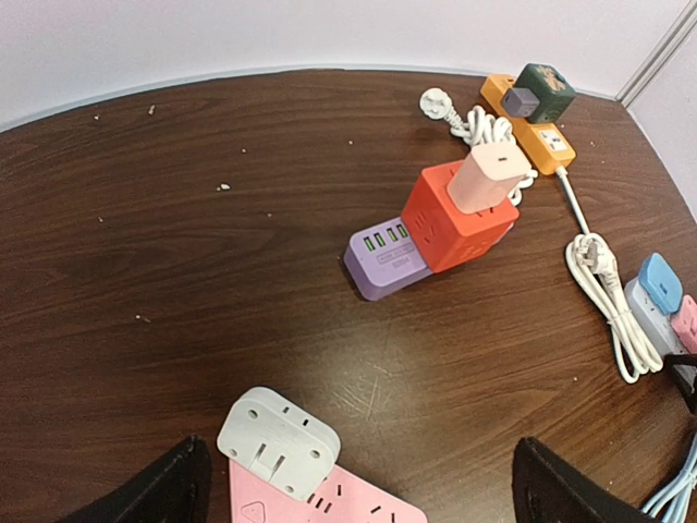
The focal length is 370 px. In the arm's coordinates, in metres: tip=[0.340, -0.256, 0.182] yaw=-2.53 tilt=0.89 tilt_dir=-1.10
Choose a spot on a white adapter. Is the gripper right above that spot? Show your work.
White adapter: pixel (279, 441)
Going straight down, the gripper lands at: (329, 450)
Error right in the picture ~ -0.027 m
Error up in the picture ~ 0.004 m
Picture right, in the arm's axes = (cos(yaw), sin(yaw)) = (cos(-2.53), sin(-2.53)) = (-0.819, -0.574)
Picture up, in the arm's axes = (-sin(yaw), cos(yaw)) = (0.574, -0.819)
Move = error right * picture right + error up * picture up = -0.027 * (-0.819, -0.574) + 0.004 * (0.574, -0.819) = (0.024, 0.012) m
Target = tip + move = (0.340, -0.256) + (0.024, 0.012) = (0.364, -0.244) m
Length of the move = sqrt(0.024**2 + 0.012**2) = 0.027 m
Lined up (within 0.02 m)? 0.027 >= 0.02, so no
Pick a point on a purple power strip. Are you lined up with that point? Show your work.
Purple power strip: pixel (383, 260)
Going straight down, the gripper lands at: (329, 450)
Error right in the picture ~ 0.042 m
Error up in the picture ~ 0.140 m
Picture right, in the arm's axes = (cos(yaw), sin(yaw)) = (cos(-2.53), sin(-2.53)) = (-0.819, -0.574)
Picture up, in the arm's axes = (-sin(yaw), cos(yaw)) = (0.574, -0.819)
Move = error right * picture right + error up * picture up = 0.042 * (-0.819, -0.574) + 0.140 * (0.574, -0.819) = (0.046, -0.139) m
Target = tip + move = (0.340, -0.256) + (0.046, -0.139) = (0.386, -0.395) m
Length of the move = sqrt(0.046**2 + (-0.139)**2) = 0.146 m
Lined up (within 0.02 m)? 0.146 >= 0.02, so no
